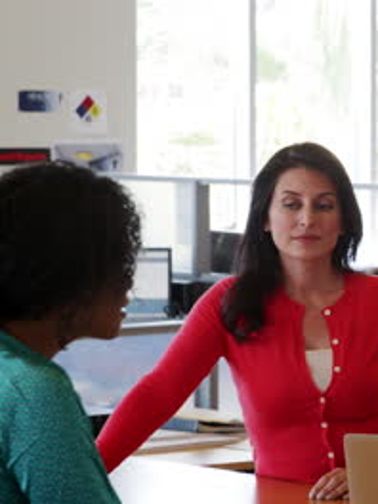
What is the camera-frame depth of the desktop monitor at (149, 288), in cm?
948.7
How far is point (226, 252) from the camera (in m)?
10.28
